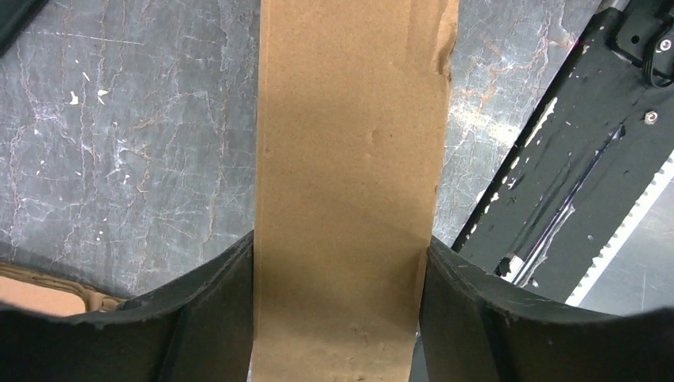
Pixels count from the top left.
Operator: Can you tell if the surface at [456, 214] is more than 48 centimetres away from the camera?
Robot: no
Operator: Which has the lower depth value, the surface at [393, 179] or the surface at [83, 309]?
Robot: the surface at [393, 179]
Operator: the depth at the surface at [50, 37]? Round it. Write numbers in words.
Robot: twenty-eight centimetres
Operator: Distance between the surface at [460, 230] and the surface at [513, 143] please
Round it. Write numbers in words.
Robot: nine centimetres
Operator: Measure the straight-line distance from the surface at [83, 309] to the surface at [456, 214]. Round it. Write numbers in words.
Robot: thirty-four centimetres
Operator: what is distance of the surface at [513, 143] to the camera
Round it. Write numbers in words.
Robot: twenty-nine centimetres
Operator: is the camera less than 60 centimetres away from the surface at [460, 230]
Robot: yes
